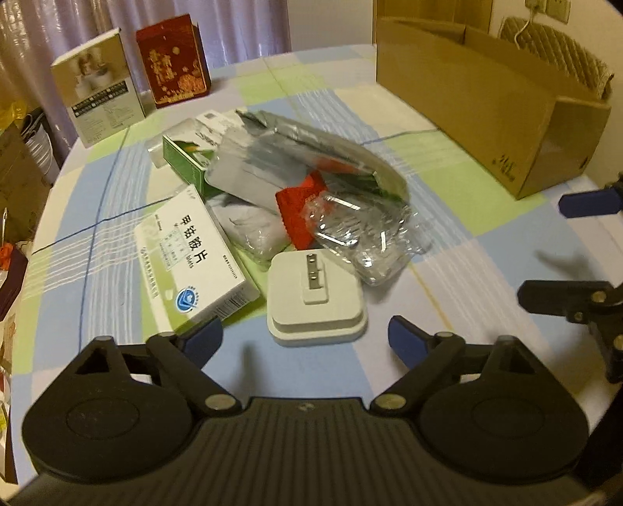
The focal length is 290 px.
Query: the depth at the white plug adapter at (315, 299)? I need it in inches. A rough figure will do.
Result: 7
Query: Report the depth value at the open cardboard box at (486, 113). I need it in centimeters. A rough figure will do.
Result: 25
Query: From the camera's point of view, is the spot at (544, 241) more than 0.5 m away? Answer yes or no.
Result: No
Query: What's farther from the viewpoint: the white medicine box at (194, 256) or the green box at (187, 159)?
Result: green box
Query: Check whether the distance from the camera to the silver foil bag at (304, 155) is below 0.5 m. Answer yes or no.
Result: Yes
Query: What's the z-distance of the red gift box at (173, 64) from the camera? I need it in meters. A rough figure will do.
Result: 0.39
